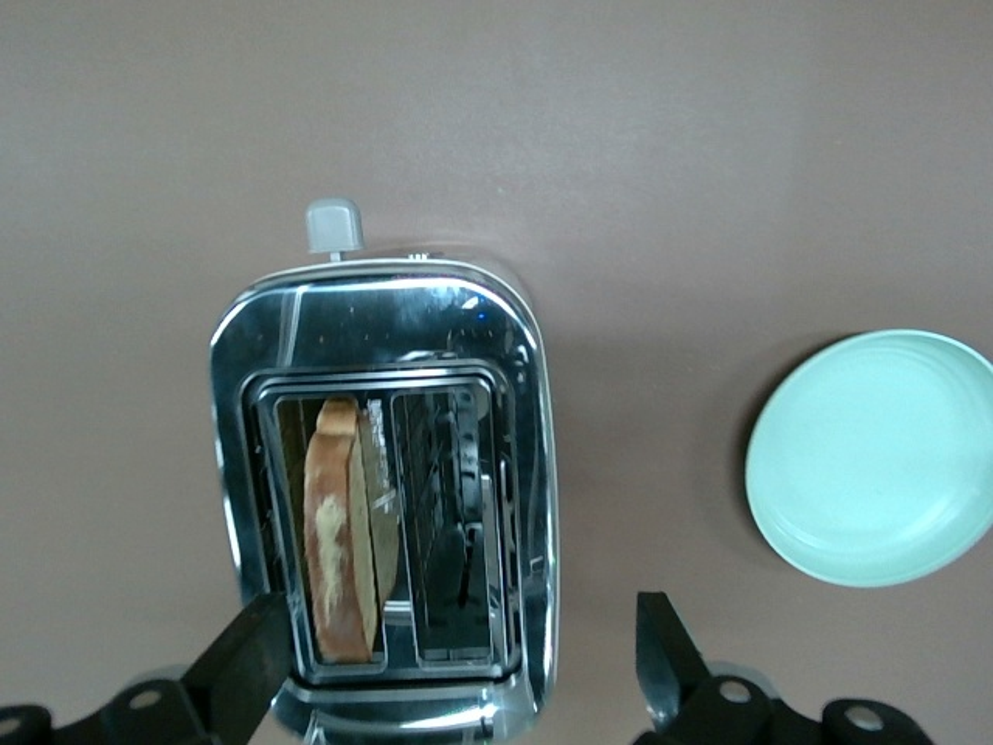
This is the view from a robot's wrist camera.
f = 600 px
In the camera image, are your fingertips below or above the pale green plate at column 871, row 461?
Below

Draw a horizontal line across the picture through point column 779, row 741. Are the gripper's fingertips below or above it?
Above

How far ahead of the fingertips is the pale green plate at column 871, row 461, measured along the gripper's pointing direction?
28.8 centimeters

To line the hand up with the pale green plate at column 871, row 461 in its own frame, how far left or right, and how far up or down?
Right 29.0 centimeters, down 2.6 centimeters

